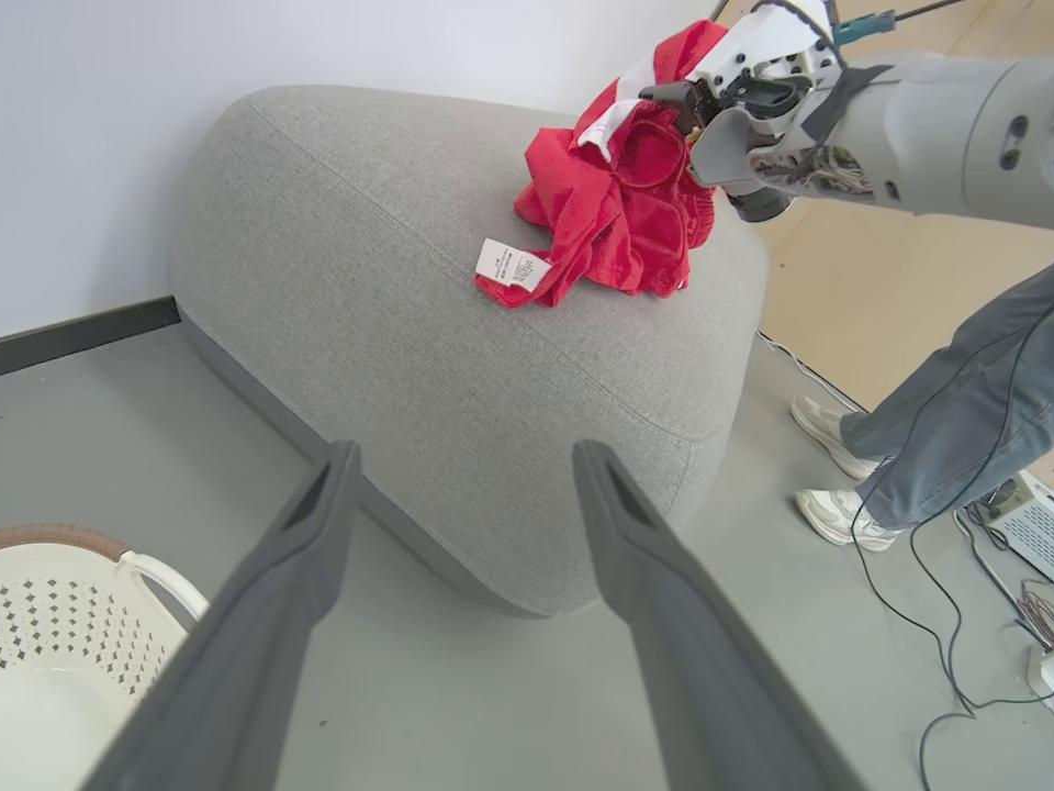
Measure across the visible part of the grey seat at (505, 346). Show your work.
Real size: about 52.9 cm
Edges: (191, 159), (717, 473)
Apparent size = sqrt((717 - 191)^2 + (473 - 159)^2) = 613 px
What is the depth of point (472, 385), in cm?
40.8
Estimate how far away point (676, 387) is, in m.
0.409
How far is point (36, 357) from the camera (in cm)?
53.4
